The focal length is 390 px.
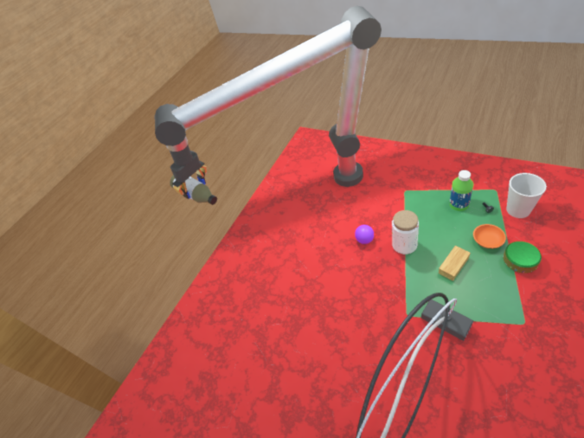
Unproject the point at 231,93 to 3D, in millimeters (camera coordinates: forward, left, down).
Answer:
(1016, 159, -328)

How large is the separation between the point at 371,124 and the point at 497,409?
2.166 metres

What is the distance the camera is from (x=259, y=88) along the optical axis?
1.026m

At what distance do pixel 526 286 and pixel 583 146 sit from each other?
1725 millimetres

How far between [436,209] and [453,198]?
2.59 inches

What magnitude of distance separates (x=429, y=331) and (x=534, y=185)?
1.843ft

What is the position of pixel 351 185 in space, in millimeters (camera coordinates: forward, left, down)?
(1363, -207, -116)

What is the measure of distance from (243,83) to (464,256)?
75.9cm

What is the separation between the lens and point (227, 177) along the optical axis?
2.686 m

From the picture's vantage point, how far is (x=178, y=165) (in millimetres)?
1150

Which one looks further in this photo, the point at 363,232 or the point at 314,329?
the point at 363,232

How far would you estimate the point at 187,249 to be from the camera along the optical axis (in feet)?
7.668

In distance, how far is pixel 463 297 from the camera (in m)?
1.042

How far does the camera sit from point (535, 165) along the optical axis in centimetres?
127.3

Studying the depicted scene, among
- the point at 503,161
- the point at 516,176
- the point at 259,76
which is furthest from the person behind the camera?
the point at 503,161

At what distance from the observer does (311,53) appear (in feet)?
3.270

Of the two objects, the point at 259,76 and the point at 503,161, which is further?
the point at 503,161

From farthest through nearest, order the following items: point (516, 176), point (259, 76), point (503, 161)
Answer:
1. point (503, 161)
2. point (516, 176)
3. point (259, 76)

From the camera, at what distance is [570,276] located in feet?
3.360

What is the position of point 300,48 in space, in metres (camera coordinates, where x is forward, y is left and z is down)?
(0.999, -0.022, -0.441)

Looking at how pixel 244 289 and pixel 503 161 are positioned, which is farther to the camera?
pixel 503 161

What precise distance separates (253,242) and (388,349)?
62.0 centimetres

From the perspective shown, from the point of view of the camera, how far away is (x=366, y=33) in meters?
0.983
